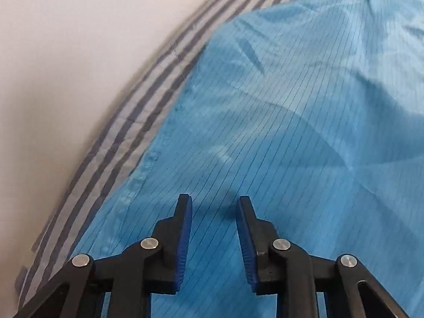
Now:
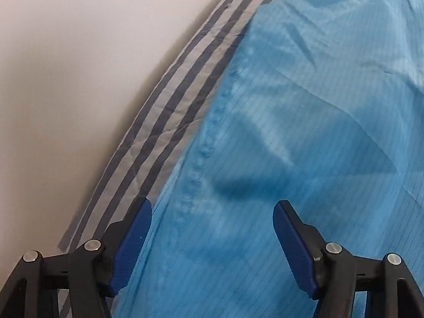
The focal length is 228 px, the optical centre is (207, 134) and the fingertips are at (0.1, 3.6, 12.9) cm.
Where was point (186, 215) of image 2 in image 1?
[128, 207]
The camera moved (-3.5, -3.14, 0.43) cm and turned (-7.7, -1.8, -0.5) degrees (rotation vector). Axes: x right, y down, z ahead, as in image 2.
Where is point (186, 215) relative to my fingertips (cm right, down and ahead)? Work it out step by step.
Same point in image 1: (128, 207)
Lens distortion: significant, but it mostly cancels in the depth
Without the rotation = (128, 207) rotated by (7.7, 1.8, 0.5) degrees = (138, 173)
Shift in x = 138 - 186 = -48 px
Pixels from centre = 138 - 207 = -69 px
Depth = (focal length * move right - pixels from centre * move ahead) / shift = (228 * (-3.5) - (-69) * 0.43) / (-48) = (-798 - (-29.67)) / (-48) = -768.33 / (-48) = 16.0 cm
Right of the camera: about -1.6 cm
Down from the camera: about 5.9 cm
Offset = (right, down, depth) - fingertips = (-1.6, 5.9, 16.0) - (0.1, 3.6, 12.9) = (-1.7, 2.3, 3.1) cm
Between the fingers? no
